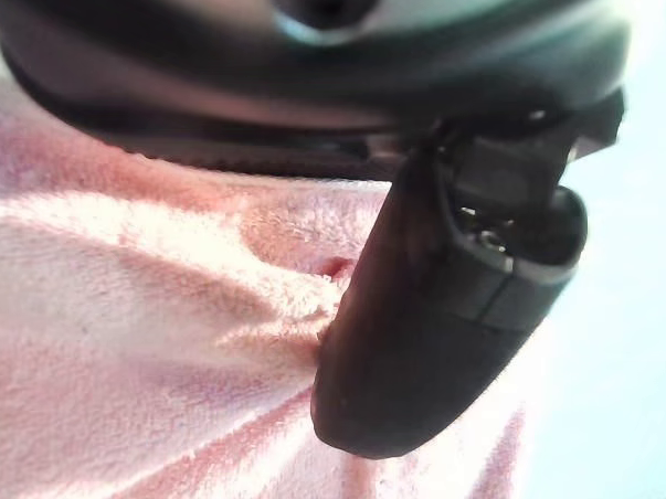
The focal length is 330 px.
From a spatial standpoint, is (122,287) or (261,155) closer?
(261,155)

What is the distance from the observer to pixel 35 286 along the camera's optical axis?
96 mm

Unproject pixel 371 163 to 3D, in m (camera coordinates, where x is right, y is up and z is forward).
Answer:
(0.008, 0.018, 0.070)

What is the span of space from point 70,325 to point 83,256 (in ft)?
0.07

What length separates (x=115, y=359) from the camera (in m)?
0.10

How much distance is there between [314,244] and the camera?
0.10 meters

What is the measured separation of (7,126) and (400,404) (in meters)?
0.12

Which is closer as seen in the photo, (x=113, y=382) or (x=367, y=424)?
(x=367, y=424)

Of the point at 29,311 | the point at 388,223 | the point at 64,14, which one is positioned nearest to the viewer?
the point at 64,14

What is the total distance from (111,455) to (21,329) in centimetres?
4.6

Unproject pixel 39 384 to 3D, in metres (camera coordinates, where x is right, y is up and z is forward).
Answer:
(-0.088, -0.041, 0.100)

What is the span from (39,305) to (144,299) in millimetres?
30

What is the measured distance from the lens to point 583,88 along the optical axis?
46 millimetres

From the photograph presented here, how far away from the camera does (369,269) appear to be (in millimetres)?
71

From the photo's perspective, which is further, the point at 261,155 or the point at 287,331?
the point at 287,331

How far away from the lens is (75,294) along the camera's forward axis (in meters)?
0.10

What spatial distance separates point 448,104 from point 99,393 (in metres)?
0.12

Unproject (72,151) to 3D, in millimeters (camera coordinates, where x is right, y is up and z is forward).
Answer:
(-73, 27, 96)

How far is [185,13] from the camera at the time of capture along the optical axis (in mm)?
43

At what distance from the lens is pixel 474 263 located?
0.05 metres

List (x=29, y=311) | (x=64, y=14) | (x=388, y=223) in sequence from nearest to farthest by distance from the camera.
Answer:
(x=64, y=14)
(x=388, y=223)
(x=29, y=311)

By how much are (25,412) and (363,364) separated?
106mm

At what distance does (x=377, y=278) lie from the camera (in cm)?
6.7
